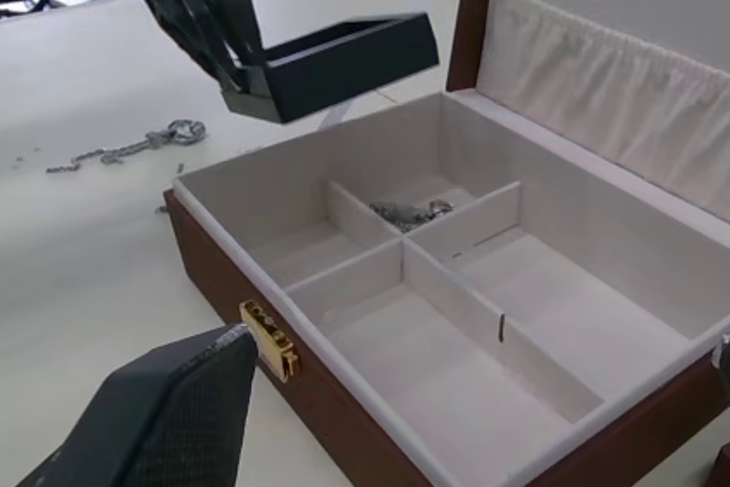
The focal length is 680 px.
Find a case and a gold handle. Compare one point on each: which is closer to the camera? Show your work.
Case: at (699, 70), depth ≈ 29.1 cm
Gold handle: at (278, 352), depth ≈ 24.9 cm
Compare the depths: 24.9 < 29.1
Closer to the camera: gold handle
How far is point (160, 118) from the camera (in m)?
0.481
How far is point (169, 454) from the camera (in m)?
0.069
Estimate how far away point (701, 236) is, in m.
0.292
